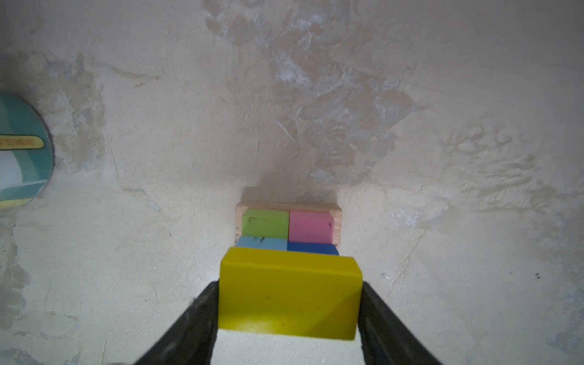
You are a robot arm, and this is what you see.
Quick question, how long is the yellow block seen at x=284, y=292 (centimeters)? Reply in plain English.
The longest side of the yellow block seen at x=284, y=292 is approximately 6.0 cm.
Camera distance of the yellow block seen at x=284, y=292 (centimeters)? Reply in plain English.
The image puts the yellow block seen at x=284, y=292 at a depth of 8.7 cm.
